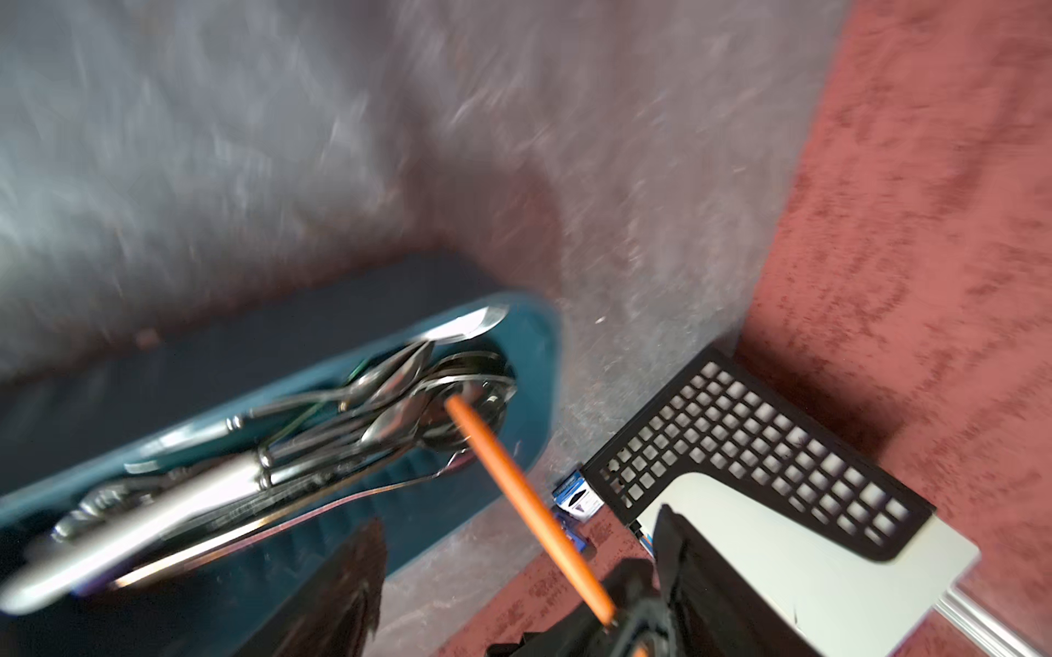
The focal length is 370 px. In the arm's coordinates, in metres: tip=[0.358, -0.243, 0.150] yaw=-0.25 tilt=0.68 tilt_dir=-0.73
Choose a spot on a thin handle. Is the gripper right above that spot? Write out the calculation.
Thin handle: at (526, 497)
Going straight down, the gripper lands at: (360, 281)
Offset right in the picture ≈ 0.014 m
Offset up in the picture ≈ -0.032 m
Picture right, in the arm's axes = (cos(yaw), sin(yaw)) = (cos(-0.25), sin(-0.25)) = (0.969, -0.247)
Picture up, in the arm's axes = (-sin(yaw), cos(yaw)) = (0.247, 0.969)
Move = offset right * picture right + offset up * picture up = 0.014 * (0.969, -0.247) + (-0.032) * (0.247, 0.969) = (0.006, -0.034) m
New position = tip + move = (0.358, -0.243) + (0.006, -0.034) = (0.364, -0.277) m
Length of the move = sqrt(0.006^2 + (-0.034)^2) = 0.035 m
Lined up (within 0.02 m)? 0.035 >= 0.02, so no
